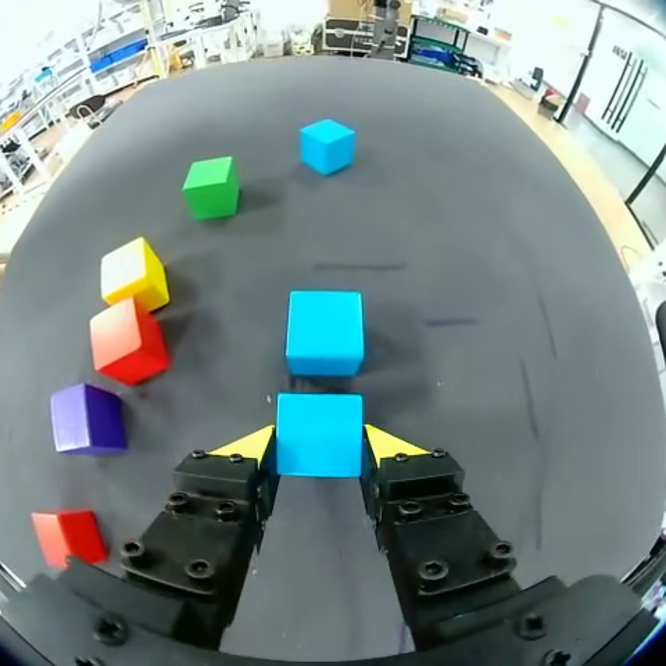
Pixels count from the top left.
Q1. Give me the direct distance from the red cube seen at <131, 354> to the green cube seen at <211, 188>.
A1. It's about 109 millimeters.

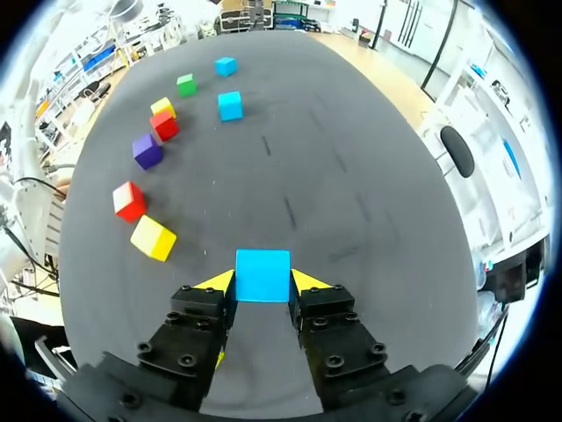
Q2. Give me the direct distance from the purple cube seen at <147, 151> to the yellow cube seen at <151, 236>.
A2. It's about 112 millimeters.

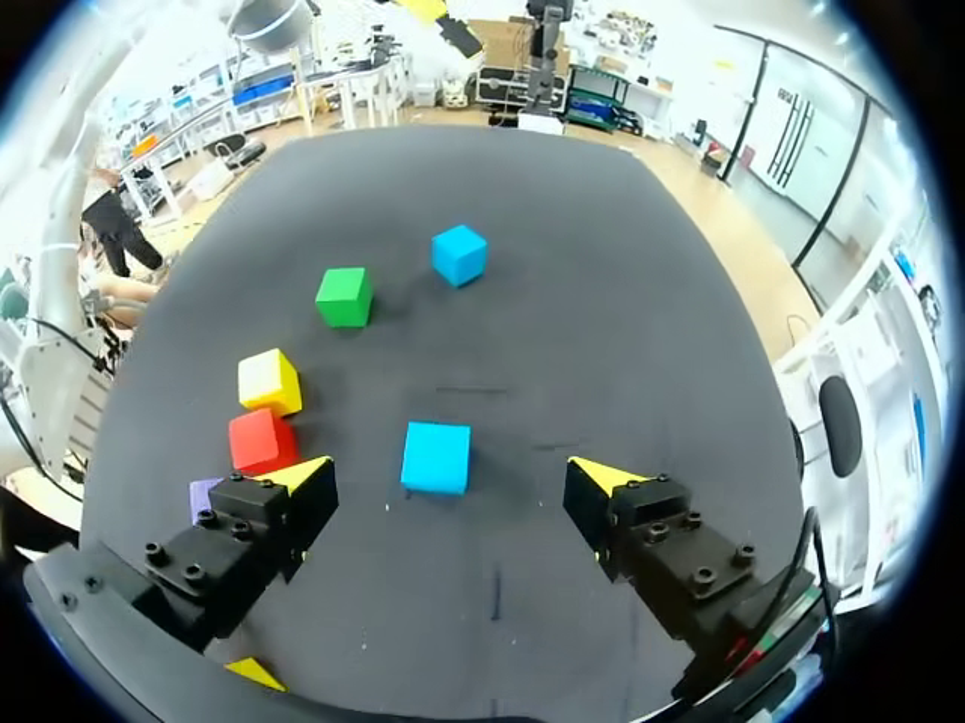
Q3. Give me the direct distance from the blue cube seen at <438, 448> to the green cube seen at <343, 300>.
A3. It's about 112 millimeters.

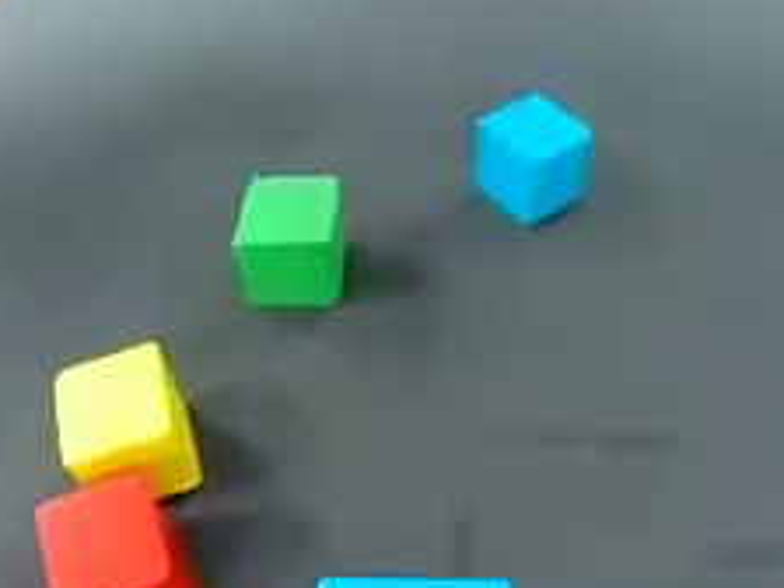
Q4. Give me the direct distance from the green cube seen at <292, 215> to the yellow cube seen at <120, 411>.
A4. It's about 81 millimeters.

